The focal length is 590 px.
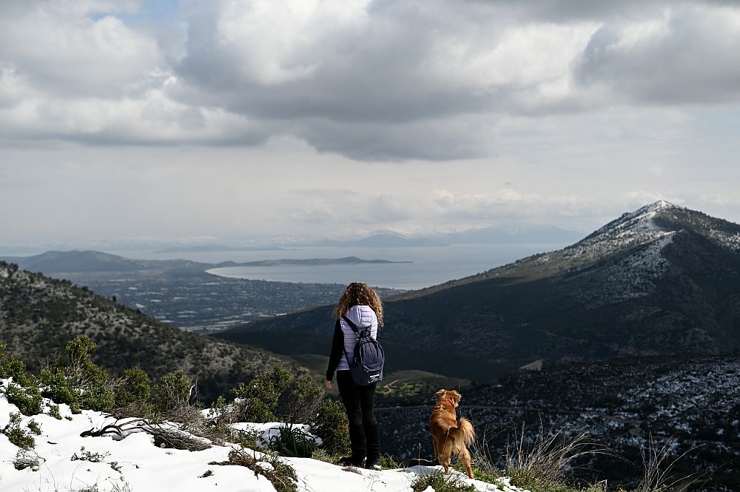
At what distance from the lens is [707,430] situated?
32.1 meters

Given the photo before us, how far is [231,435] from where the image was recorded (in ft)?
27.2

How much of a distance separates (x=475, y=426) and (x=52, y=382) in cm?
3394

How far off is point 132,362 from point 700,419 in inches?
1714

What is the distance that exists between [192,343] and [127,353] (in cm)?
700

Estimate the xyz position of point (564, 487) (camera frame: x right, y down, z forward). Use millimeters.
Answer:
(2512, 3117, 7586)

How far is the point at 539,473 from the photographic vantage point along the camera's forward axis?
768cm

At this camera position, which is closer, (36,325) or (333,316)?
(333,316)

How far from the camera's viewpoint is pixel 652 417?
3641cm

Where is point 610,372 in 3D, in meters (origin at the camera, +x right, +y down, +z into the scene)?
(20.20, 10.61, 49.38)

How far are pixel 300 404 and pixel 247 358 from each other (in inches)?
1958

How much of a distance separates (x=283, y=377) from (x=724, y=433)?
97.1 ft

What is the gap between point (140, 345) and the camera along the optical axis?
5378 cm

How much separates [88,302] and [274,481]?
59.7m

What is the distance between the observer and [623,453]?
30.4m

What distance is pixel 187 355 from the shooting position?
5525 cm

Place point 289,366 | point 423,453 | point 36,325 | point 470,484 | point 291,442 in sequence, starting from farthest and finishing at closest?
1. point 289,366
2. point 36,325
3. point 423,453
4. point 291,442
5. point 470,484

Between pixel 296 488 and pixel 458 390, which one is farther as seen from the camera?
pixel 458 390

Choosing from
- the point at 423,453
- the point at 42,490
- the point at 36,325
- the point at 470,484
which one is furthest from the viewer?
the point at 36,325

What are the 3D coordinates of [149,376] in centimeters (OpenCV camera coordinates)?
(-1800, 1065, 4816)

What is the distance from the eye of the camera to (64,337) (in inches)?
1966

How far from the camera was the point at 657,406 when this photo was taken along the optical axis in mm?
38312

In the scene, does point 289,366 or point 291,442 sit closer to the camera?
point 291,442
